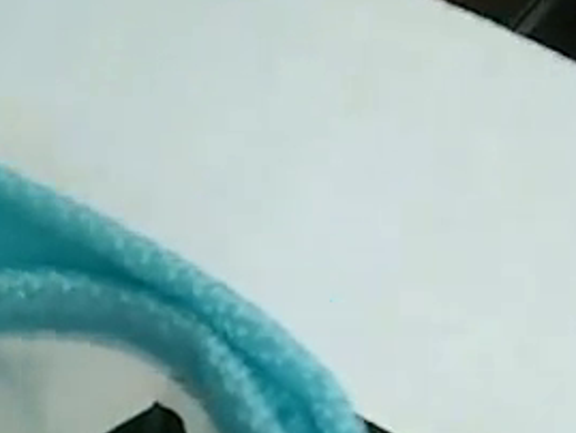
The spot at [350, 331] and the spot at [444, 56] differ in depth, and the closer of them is the spot at [350, 331].
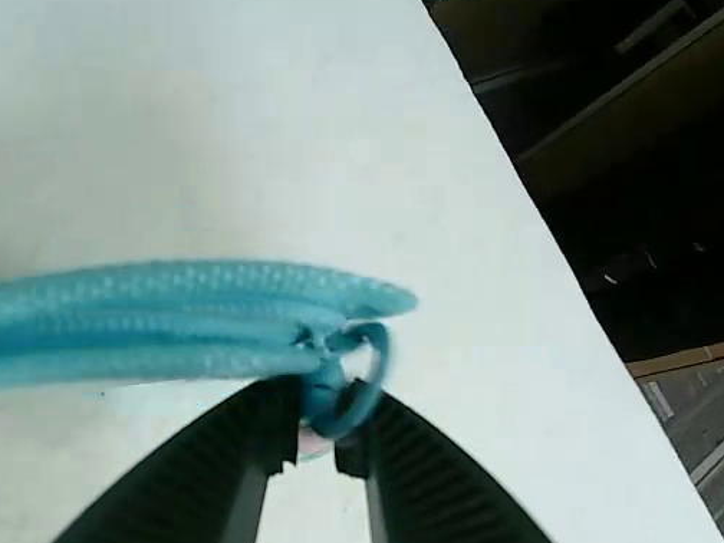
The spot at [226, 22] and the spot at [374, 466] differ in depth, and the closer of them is the spot at [374, 466].
